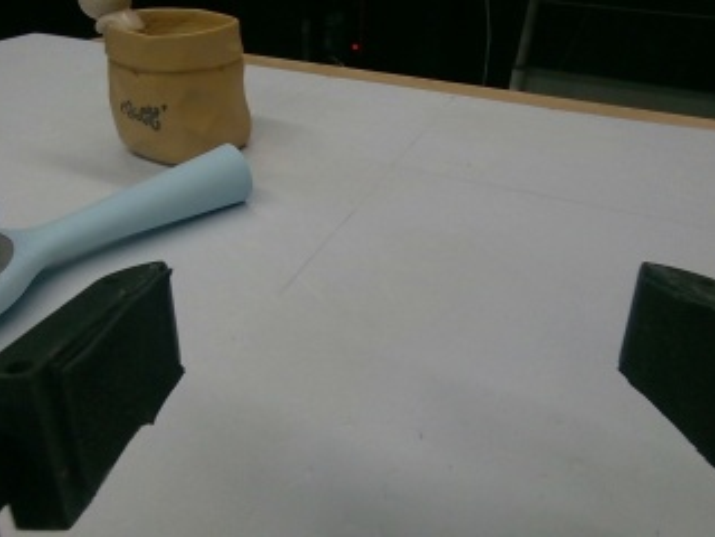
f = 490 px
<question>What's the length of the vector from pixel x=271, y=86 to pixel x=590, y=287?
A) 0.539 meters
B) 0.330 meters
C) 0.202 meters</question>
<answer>B</answer>
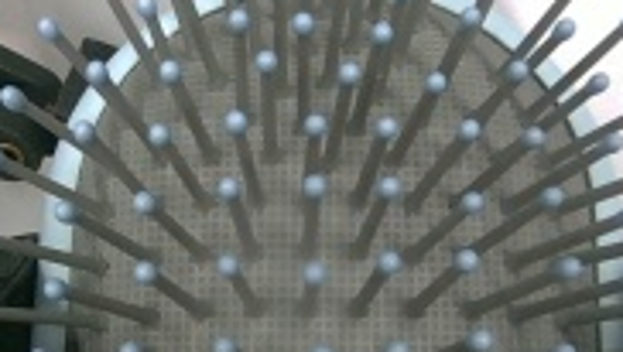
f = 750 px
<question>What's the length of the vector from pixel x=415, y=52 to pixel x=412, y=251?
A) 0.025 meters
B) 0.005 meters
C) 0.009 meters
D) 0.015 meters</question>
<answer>A</answer>
